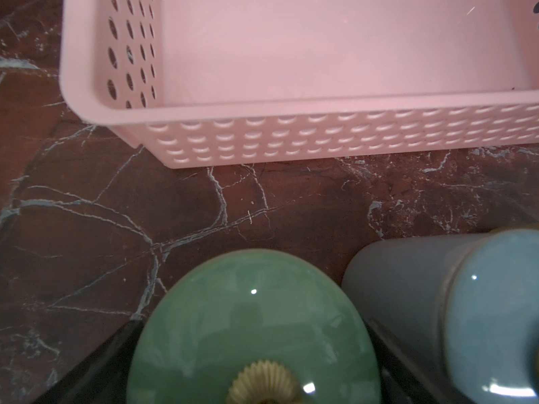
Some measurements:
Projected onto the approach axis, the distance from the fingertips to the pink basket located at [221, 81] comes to 137 mm.
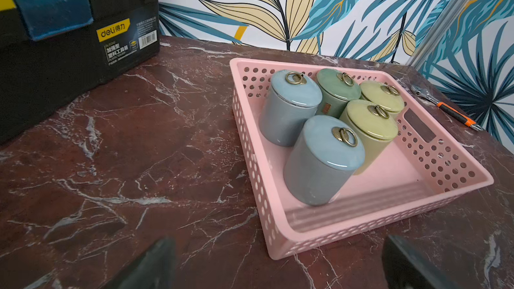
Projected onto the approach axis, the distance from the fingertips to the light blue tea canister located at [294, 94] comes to 220 mm.
